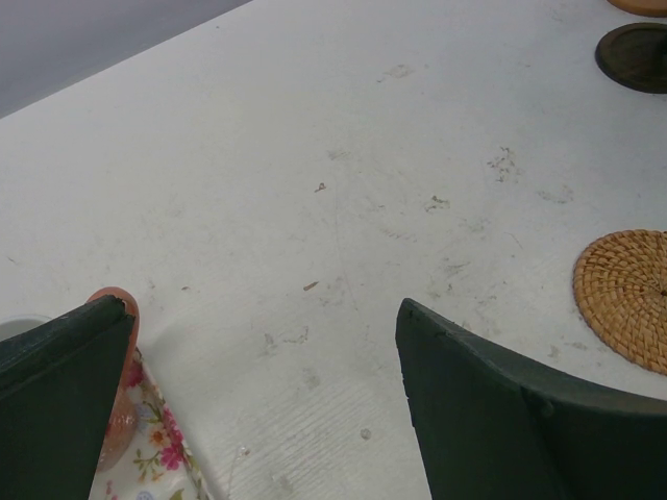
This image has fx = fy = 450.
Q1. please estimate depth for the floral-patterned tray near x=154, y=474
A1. ~28.5 centimetres

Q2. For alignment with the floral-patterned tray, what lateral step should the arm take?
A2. Left by 7.0 centimetres

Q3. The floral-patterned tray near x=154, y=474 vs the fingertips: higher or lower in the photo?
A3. Lower

